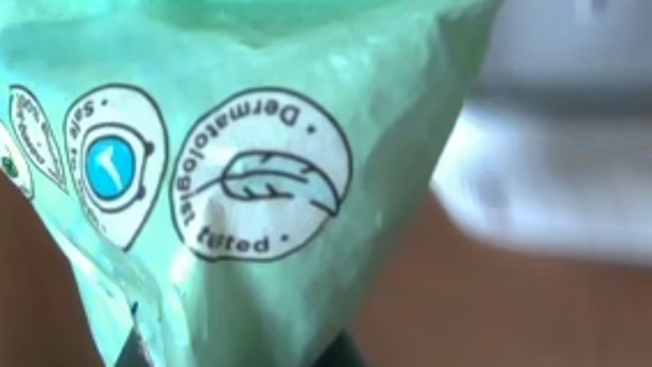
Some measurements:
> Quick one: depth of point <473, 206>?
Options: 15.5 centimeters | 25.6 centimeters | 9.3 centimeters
25.6 centimeters
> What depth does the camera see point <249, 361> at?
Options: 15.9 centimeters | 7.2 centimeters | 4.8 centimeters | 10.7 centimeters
7.2 centimeters
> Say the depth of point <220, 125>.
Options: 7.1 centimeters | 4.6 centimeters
7.1 centimeters
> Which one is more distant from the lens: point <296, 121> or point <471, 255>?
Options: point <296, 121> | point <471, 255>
point <471, 255>
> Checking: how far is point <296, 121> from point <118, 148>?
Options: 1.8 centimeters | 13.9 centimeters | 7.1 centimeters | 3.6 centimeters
1.8 centimeters
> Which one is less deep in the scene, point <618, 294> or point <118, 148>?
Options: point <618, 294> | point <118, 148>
point <118, 148>
